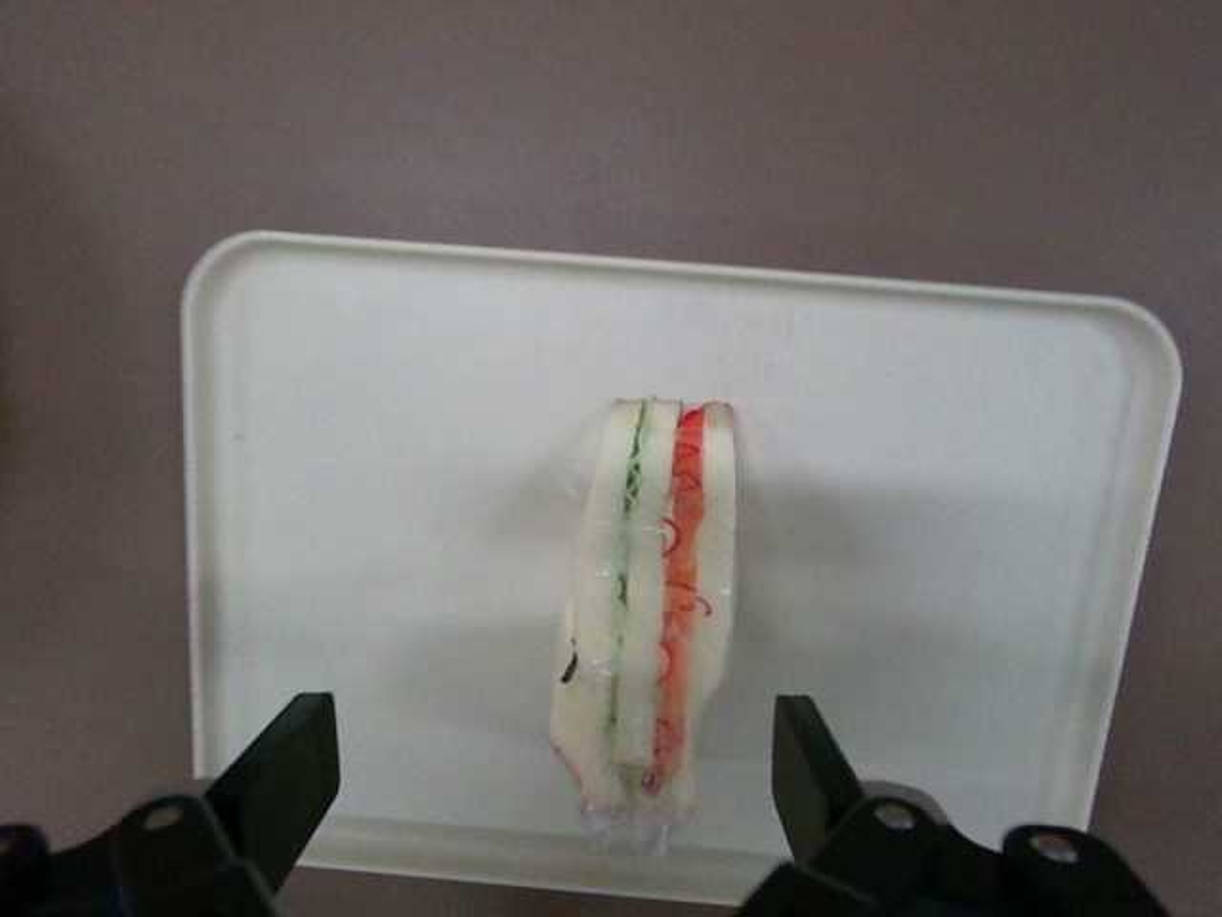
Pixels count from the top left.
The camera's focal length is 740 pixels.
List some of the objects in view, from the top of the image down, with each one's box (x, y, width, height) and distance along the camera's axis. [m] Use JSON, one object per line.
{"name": "white tray", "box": [183, 233, 997, 669], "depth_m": 0.289}
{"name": "wrapped sandwich", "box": [550, 399, 185, 451], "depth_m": 0.231}

